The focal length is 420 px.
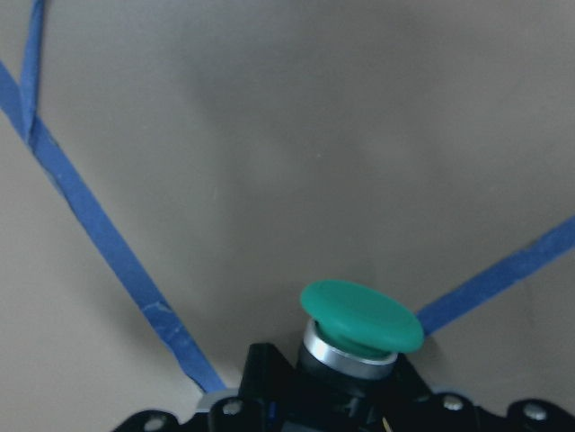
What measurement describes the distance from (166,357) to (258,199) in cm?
6.8

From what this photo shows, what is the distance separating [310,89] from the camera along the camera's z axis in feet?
0.47

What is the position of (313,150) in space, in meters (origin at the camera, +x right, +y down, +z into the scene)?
(0.008, -0.023, 0.144)

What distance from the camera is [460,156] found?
143 mm

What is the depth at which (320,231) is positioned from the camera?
0.15m

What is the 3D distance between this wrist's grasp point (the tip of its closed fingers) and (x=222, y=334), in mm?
41

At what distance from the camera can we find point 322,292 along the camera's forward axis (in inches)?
5.27

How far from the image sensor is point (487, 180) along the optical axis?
0.14 metres

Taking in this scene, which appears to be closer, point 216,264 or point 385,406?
point 385,406

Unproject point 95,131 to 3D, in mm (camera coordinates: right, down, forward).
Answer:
(-68, -30, 146)

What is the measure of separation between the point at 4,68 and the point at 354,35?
0.399ft

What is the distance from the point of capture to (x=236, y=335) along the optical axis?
152mm

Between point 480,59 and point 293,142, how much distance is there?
68 millimetres

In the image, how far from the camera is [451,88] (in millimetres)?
141

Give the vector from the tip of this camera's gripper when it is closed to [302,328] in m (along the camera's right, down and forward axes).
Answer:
(-0.008, -0.017, -0.009)

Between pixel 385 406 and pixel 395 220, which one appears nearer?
pixel 385 406

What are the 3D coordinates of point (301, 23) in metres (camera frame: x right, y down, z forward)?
(0.004, -0.065, 0.140)

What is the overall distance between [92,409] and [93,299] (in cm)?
4.3

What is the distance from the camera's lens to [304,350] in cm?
13.0

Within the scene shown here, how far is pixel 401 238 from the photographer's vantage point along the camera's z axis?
147 mm

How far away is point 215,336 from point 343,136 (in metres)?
0.09

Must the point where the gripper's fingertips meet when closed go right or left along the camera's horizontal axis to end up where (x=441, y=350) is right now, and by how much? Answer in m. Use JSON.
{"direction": "right", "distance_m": 0.042}

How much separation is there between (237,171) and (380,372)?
8.0cm
